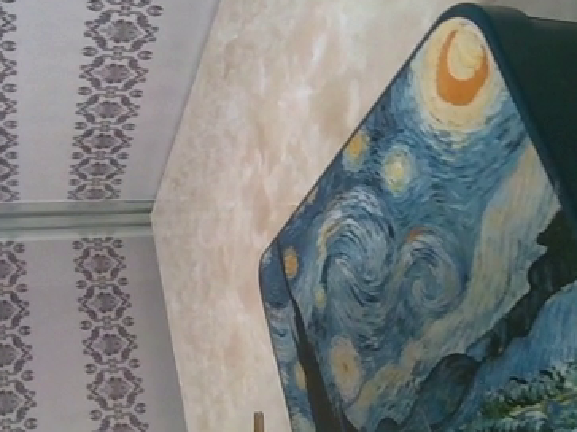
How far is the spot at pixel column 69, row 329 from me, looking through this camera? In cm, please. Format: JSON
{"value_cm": 80.1}
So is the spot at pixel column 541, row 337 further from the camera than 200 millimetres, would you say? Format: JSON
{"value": false}
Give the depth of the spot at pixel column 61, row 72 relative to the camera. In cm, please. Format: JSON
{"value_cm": 64.5}
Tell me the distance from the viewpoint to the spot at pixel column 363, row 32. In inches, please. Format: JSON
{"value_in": 13.7}
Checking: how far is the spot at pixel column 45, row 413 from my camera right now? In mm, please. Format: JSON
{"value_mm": 738}
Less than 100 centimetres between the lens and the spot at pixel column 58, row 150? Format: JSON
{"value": true}
